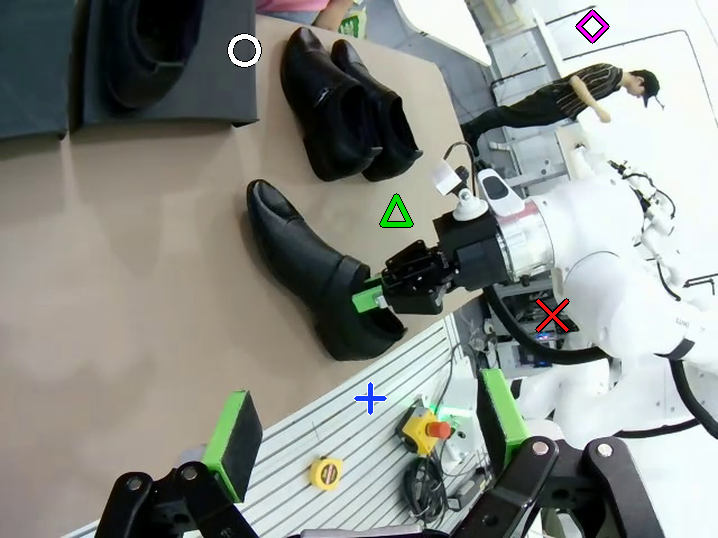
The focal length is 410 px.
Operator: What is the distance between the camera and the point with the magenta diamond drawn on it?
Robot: about 333.5 cm
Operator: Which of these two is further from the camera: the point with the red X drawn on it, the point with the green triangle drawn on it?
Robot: the point with the red X drawn on it
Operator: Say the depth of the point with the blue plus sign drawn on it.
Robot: about 80.6 cm
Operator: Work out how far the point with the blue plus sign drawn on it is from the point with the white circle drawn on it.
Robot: about 66.3 cm
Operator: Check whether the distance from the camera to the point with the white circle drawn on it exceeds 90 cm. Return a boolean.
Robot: false
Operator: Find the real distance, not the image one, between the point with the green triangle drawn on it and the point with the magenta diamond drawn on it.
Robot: about 442.1 cm
